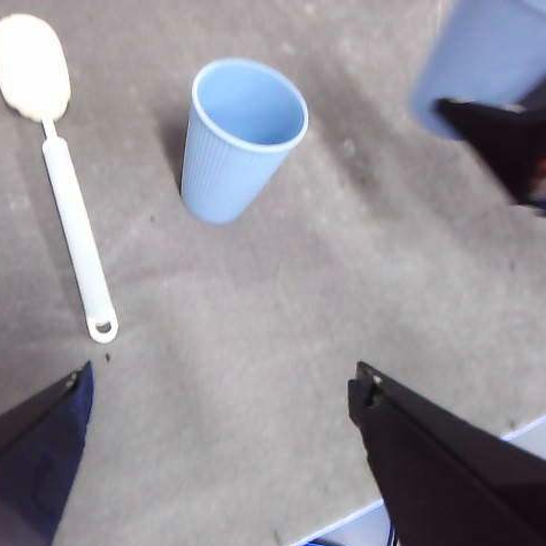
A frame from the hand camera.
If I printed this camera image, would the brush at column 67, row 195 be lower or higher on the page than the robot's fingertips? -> Higher.
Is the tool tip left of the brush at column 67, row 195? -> nope
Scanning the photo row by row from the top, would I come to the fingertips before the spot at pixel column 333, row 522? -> Yep.
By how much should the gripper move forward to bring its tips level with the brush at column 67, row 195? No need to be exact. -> Approx. 27 centimeters.
